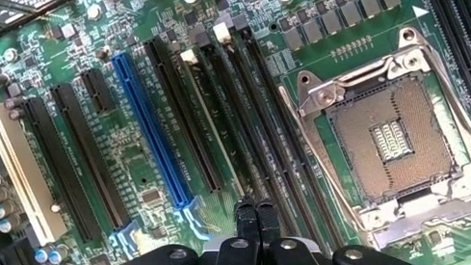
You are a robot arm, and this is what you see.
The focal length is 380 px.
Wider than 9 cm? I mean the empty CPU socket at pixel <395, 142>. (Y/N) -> N
